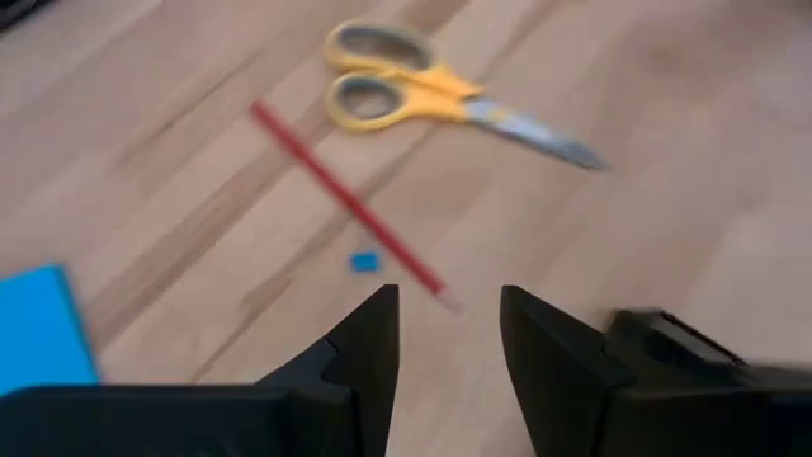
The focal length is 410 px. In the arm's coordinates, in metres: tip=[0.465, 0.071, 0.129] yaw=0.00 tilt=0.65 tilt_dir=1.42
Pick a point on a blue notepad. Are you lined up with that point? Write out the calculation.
Blue notepad: pixel (37, 323)
Spot straight below the gripper: (400, 327)
Offset right in the picture ~ -0.183 m
Offset up in the picture ~ -0.001 m
Picture right, in the arm's axes = (cos(yaw), sin(yaw)) = (cos(0.00), sin(0.00)) = (1.000, 0.000)
Picture up, in the arm's axes = (-sin(yaw), cos(yaw)) = (0.000, 1.000)
Move = offset right * picture right + offset up * picture up = -0.183 * (1.000, 0.000) + (-0.001) * (0.000, 1.000) = (-0.183, -0.001) m
New position = tip + move = (0.465, 0.071) + (-0.183, -0.001) = (0.282, 0.070) m
Length of the move = sqrt((-0.183)**2 + (-0.001)**2) = 0.183 m
Lined up (within 0.02 m)? 0.183 >= 0.02, so no
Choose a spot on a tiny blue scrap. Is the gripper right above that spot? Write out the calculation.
Tiny blue scrap: pixel (364, 262)
Spot straight below the gripper: (400, 327)
Offset right in the picture ~ -0.021 m
Offset up in the picture ~ 0.035 m
Picture right, in the arm's axes = (cos(yaw), sin(yaw)) = (cos(0.00), sin(0.00)) = (1.000, 0.000)
Picture up, in the arm's axes = (-sin(yaw), cos(yaw)) = (0.000, 1.000)
Move = offset right * picture right + offset up * picture up = -0.021 * (1.000, 0.000) + 0.035 * (0.000, 1.000) = (-0.021, 0.035) m
New position = tip + move = (0.465, 0.071) + (-0.021, 0.035) = (0.444, 0.106) m
Length of the move = sqrt((-0.021)**2 + 0.035**2) = 0.041 m
Lined up (within 0.02 m)? 0.041 >= 0.02, so no
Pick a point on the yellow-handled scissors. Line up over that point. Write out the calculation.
Yellow-handled scissors: pixel (432, 94)
Spot straight below the gripper: (400, 327)
Offset right in the picture ~ 0.017 m
Offset up in the picture ~ 0.141 m
Picture right, in the arm's axes = (cos(yaw), sin(yaw)) = (cos(0.00), sin(0.00)) = (1.000, 0.000)
Picture up, in the arm's axes = (-sin(yaw), cos(yaw)) = (0.000, 1.000)
Move = offset right * picture right + offset up * picture up = 0.017 * (1.000, 0.000) + 0.141 * (0.000, 1.000) = (0.017, 0.141) m
New position = tip + move = (0.465, 0.071) + (0.017, 0.141) = (0.482, 0.212) m
Length of the move = sqrt(0.017**2 + 0.141**2) = 0.142 m
Lined up to begin with (within 0.02 m)? 0.142 >= 0.02, so no
